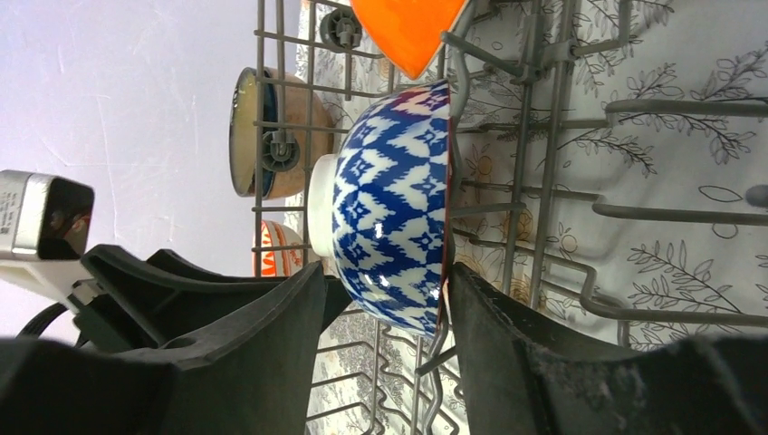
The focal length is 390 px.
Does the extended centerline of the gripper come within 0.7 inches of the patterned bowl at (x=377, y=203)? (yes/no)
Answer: No
